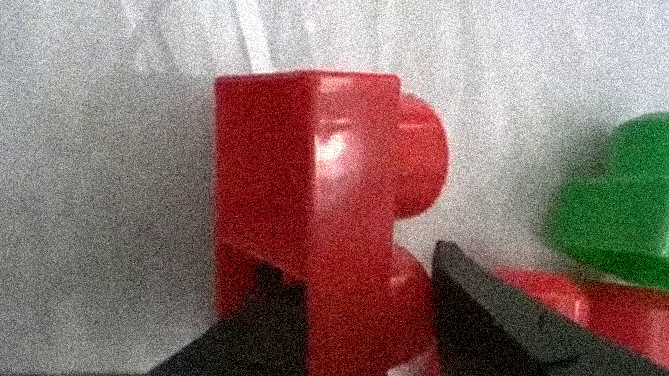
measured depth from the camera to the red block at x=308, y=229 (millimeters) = 75
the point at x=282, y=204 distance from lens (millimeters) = 78
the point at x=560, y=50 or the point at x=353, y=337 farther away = point at x=560, y=50
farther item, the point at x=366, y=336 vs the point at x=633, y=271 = point at x=633, y=271
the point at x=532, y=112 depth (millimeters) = 133
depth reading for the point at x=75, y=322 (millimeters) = 106
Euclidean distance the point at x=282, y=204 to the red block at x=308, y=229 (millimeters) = 6
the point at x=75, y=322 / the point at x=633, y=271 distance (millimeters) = 132
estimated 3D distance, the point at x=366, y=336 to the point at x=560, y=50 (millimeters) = 96
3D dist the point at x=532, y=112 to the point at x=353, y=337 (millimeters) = 84
